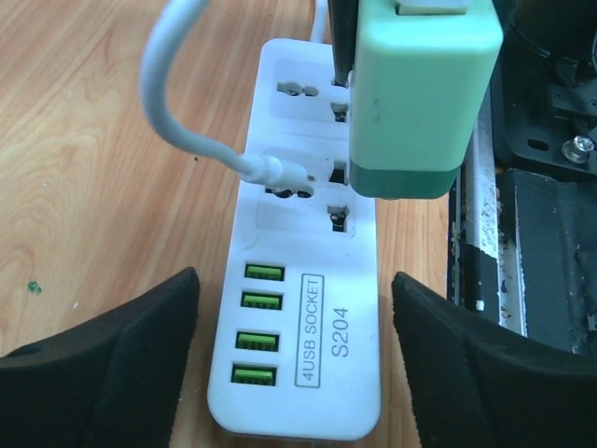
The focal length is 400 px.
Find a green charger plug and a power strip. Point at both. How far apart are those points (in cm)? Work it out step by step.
Green charger plug: pixel (424, 51), depth ~ 7.0 cm
Power strip: pixel (293, 389), depth ~ 11.1 cm
Offset across the image ~ 7.9 cm
Depth offset = 11.1 - 7.0 = 4.1 cm
Total distance = sqrt(offset across the image**2 + depth offset**2) = sqrt(7.9**2 + 4.1**2) = 8.9 cm
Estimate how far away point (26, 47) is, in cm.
20.2
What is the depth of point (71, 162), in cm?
17.3
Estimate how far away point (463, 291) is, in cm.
16.7
